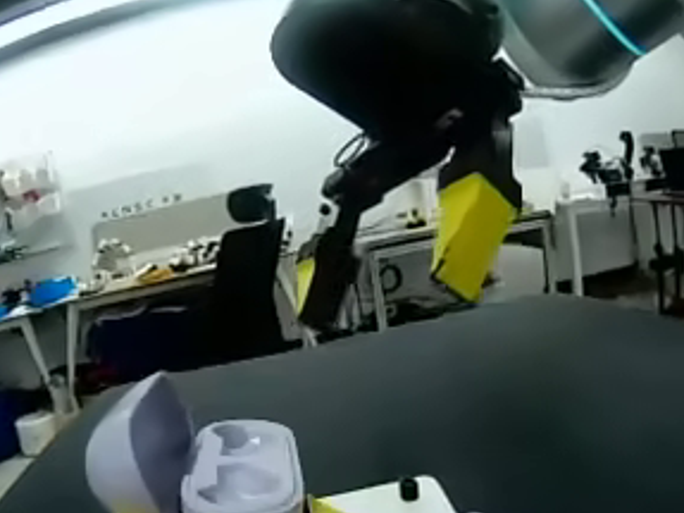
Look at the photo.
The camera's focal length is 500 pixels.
<question>Who's closer to the camera, the open case at (241, 499) or the spot at pixel (175, 177)?</question>
<answer>I'd say the open case at (241, 499).</answer>
<question>How far away from the viewer does the spot at pixel (506, 199) sit in m?</question>
<answer>It's about 0.17 meters away.</answer>
<question>What's the as-the-crow-flies distance from the spot at pixel (151, 213) to the spot at pixel (175, 177) in m?</question>
<answer>I get 0.27 meters.</answer>
<question>Camera distance of the spot at pixel (86, 256) in m?</question>
<answer>It's roughly 2.87 meters from the lens.</answer>
<question>Give the depth of the spot at pixel (25, 380) relative to the camera. Answer in m.</question>
<answer>2.60 meters.</answer>
<question>How far away does the spot at pixel (263, 115) sit from the point where this was shot in m?</question>
<answer>Roughly 3.02 meters.</answer>
<question>How far back from the lens is the spot at pixel (151, 213) in m?</question>
<answer>Approximately 2.90 meters.</answer>
